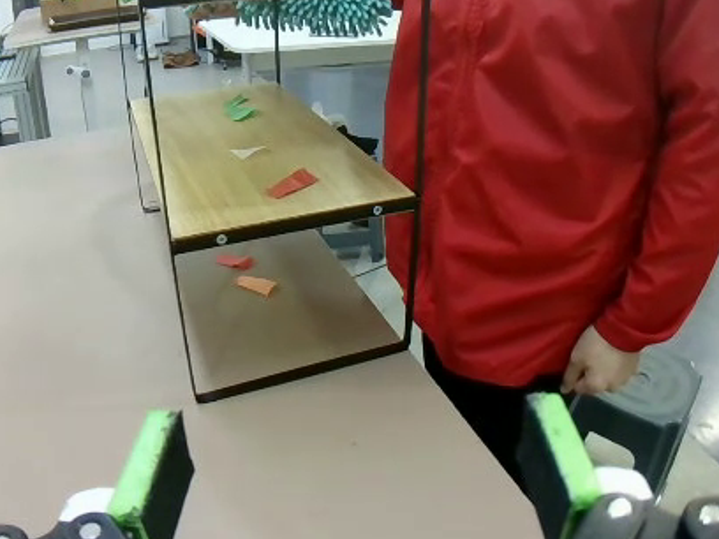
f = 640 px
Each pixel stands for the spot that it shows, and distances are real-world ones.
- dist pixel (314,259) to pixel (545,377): 11.9 inches.
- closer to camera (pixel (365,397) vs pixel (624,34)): Pixel (624,34).
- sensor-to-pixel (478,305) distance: 25.0 inches.
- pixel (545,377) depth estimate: 27.8 inches.
